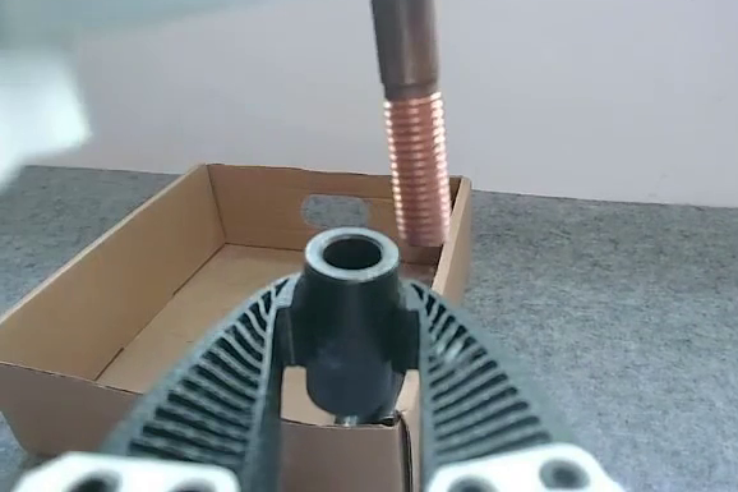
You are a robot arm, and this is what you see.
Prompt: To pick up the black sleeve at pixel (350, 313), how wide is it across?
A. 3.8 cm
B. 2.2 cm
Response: B. 2.2 cm

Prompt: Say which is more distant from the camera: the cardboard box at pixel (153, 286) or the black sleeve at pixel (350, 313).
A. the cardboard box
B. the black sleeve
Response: A. the cardboard box

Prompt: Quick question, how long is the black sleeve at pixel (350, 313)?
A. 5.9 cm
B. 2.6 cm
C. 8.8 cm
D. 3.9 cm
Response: D. 3.9 cm

